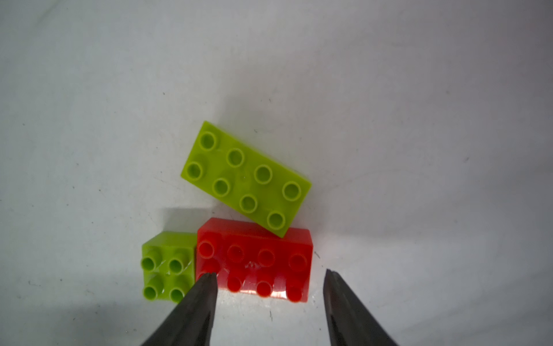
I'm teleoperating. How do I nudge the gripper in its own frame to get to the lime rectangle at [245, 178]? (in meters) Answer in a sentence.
The hand-frame displacement from the fingertips to the lime rectangle at [245, 178] is 0.014 meters to the left, 0.039 meters up and 0.029 meters forward.
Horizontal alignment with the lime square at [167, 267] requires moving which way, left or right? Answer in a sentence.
The side of the gripper that the lime square at [167, 267] is on is the left.
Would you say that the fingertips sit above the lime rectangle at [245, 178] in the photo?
No.
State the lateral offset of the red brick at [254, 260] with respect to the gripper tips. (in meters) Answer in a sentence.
Lining my fingers up with the red brick at [254, 260] takes a sideways move of 0.009 meters to the left.
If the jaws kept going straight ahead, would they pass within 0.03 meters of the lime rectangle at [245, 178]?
no
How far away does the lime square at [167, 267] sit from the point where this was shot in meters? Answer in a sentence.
The lime square at [167, 267] appears at a camera distance of 0.108 meters.
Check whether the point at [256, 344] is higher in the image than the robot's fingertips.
No.
